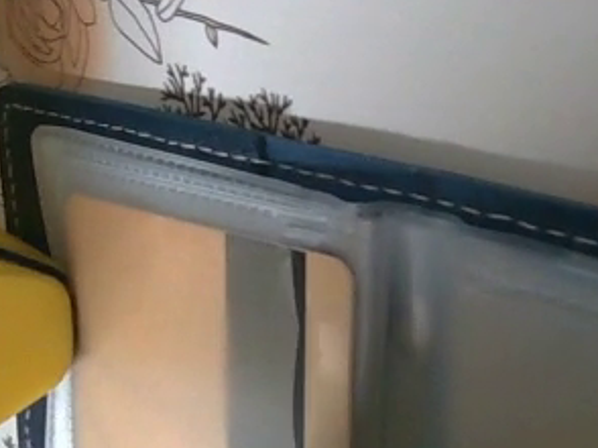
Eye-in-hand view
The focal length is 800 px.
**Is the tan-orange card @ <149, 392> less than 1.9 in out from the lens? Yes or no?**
No.

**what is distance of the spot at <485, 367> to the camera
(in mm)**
About 81 mm.

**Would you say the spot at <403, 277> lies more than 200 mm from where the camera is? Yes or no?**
No.

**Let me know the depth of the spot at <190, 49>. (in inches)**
Somewhere near 4.0 in.

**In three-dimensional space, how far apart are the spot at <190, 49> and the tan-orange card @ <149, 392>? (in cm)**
I get 4.8 cm.

